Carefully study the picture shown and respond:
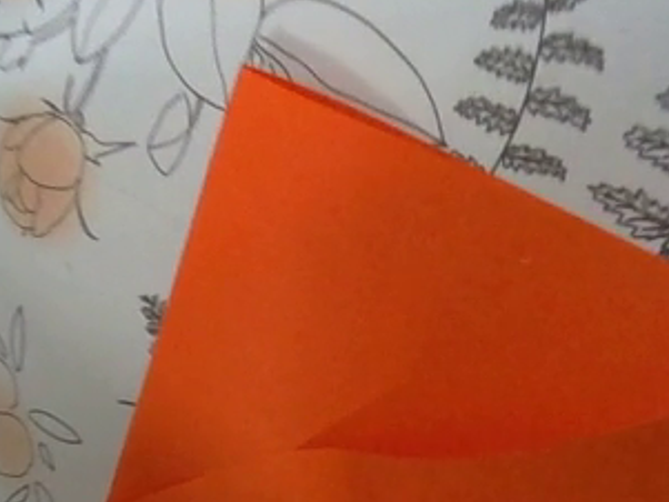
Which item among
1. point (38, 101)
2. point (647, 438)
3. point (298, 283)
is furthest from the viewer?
point (38, 101)

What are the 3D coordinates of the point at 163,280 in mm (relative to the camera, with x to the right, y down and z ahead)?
(-22, 4, 112)

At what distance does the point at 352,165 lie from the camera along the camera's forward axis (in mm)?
95

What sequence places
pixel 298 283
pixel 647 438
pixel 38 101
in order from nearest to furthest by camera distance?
pixel 647 438 → pixel 298 283 → pixel 38 101

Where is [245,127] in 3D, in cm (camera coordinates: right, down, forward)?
(-1.0, -1.4, 10.2)

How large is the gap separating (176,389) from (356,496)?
28 millimetres

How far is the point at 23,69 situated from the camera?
0.121m

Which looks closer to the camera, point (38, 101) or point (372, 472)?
point (372, 472)

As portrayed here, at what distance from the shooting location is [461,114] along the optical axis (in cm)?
8.9

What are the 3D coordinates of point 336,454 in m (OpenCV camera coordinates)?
(0.000, 0.023, 0.098)

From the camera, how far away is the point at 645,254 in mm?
81

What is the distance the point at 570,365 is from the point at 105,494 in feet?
0.234

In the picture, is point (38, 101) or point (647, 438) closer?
point (647, 438)

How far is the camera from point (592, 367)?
84 mm

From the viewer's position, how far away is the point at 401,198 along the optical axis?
92 millimetres

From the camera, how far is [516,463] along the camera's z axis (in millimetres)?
86

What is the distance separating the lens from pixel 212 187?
105mm

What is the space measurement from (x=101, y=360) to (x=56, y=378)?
10 millimetres

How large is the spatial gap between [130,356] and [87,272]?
13mm

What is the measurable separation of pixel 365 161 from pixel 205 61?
0.025m

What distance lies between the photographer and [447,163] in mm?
90

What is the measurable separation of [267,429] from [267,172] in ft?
0.100

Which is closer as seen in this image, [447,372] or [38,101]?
[447,372]
